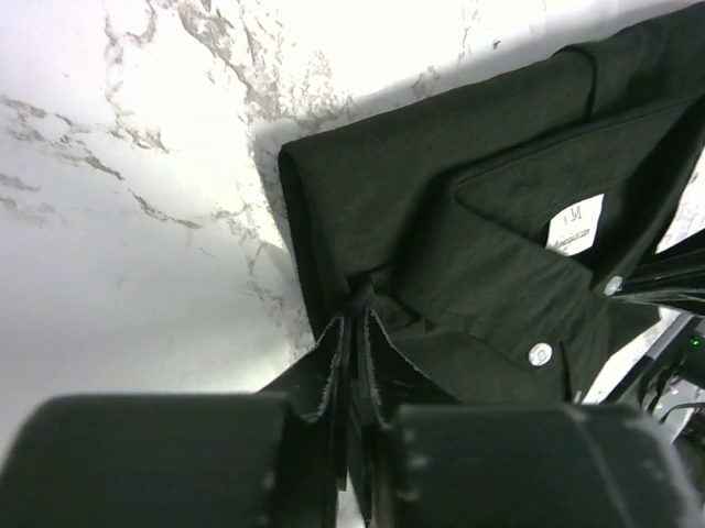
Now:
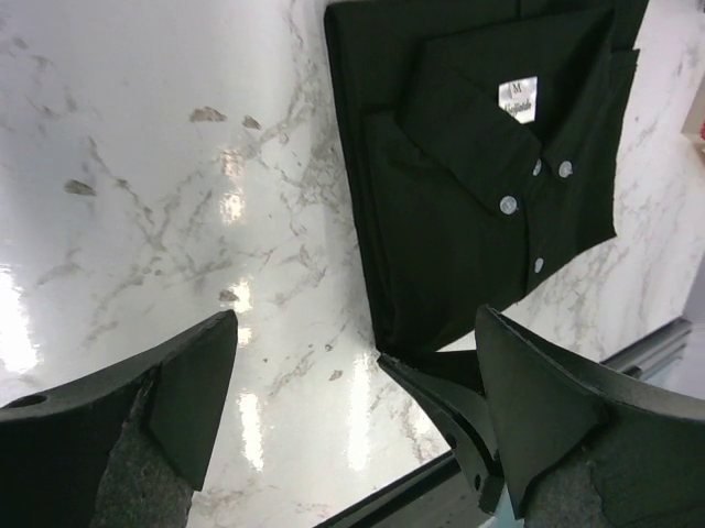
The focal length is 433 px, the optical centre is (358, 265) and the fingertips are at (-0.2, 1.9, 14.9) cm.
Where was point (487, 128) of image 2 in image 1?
[525, 277]
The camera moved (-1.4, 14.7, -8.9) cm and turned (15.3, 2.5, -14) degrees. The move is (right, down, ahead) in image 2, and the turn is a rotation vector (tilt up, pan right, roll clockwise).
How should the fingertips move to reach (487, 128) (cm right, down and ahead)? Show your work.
Same point in image 1: (525, 277)
Lens distortion: small
Without the rotation = (525, 277) rotated by (-15.3, -2.5, 14) degrees = (490, 435)
Disparity in y = 435 - 128 = 307 px
Pixels from centre = 435 - 265 = 170 px
Depth = (focal length * move down - pixels from centre * move ahead) / disparity = (433 * 14.7 - 170 * (-8.9)) / 307 = (6365.1 - (-1513)) / 307 = 7878.1 / 307 = 25.7 cm
Right of the camera = (x - centre x) * depth / focal length = (487 - 358) * 25.7 / 433 = 7.7 cm
Down from the camera = (y - centre y) * depth / focal length = (128 - 265) * 25.7 / 433 = -8.1 cm
From the fingertips = (right, down, depth) - fingertips = (7.7, -8.1, 25.7) - (-0.2, 1.9, 14.9) = (7.9, -10.0, 10.8) cm
Between the fingers? no
